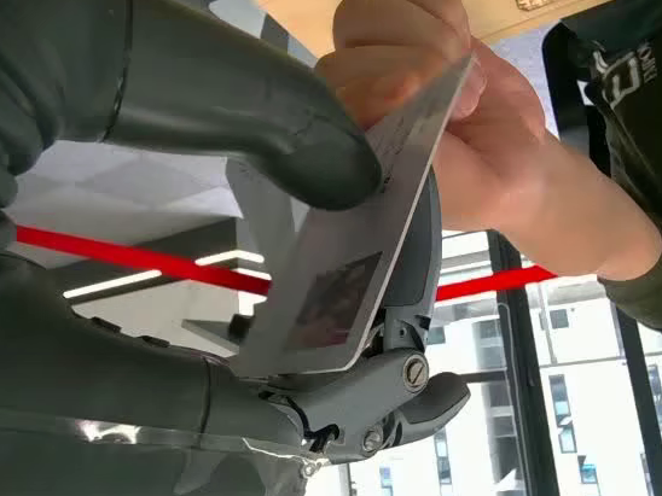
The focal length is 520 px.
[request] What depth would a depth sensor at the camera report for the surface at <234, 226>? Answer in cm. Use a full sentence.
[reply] Looking through the camera, the surface at <234, 226> is about 331 centimeters away.
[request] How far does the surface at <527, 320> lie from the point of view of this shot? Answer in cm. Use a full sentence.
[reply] The range from the camera to the surface at <527, 320> is 326 centimeters.
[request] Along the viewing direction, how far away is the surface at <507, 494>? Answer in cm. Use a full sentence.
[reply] The distance between the lens and the surface at <507, 494> is 320 centimeters.
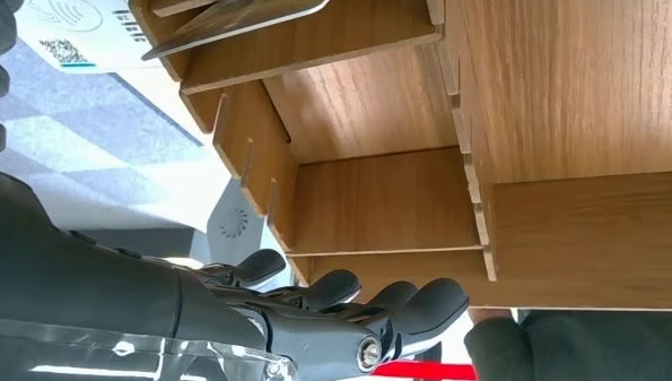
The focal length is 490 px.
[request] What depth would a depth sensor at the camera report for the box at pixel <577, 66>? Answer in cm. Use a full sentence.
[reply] Looking through the camera, the box at pixel <577, 66> is about 19 centimeters away.
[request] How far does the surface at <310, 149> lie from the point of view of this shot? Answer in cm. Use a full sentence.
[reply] The range from the camera to the surface at <310, 149> is 25 centimeters.
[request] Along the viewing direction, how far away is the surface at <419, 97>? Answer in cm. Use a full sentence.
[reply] The distance between the lens and the surface at <419, 97> is 21 centimeters.
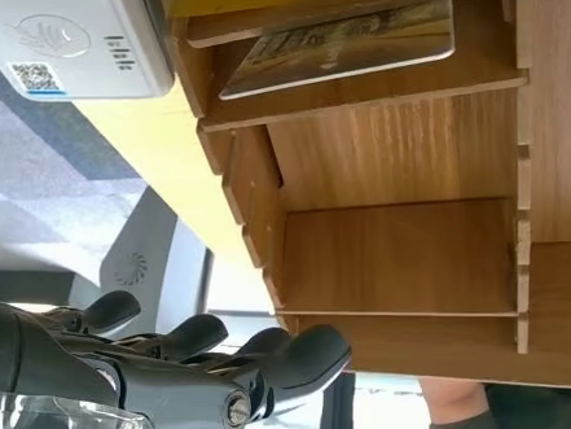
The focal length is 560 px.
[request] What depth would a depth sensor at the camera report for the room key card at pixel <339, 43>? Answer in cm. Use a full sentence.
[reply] Looking through the camera, the room key card at pixel <339, 43> is about 14 centimeters away.
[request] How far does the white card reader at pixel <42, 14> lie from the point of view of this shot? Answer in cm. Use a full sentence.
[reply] The range from the camera to the white card reader at pixel <42, 14> is 22 centimeters.
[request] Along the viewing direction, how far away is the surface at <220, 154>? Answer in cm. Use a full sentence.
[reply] The distance between the lens and the surface at <220, 154> is 20 centimeters.
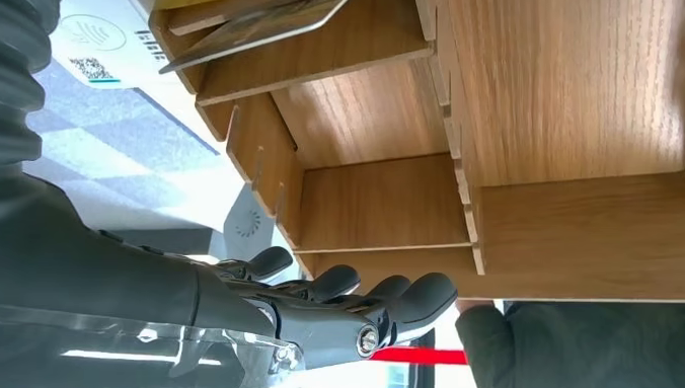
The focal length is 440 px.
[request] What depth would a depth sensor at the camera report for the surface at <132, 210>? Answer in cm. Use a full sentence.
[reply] Looking through the camera, the surface at <132, 210> is about 306 centimeters away.
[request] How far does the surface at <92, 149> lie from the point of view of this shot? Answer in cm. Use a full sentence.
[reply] The range from the camera to the surface at <92, 149> is 222 centimeters.
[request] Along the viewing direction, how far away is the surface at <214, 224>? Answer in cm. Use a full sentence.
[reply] The distance between the lens and the surface at <214, 224> is 321 centimeters.
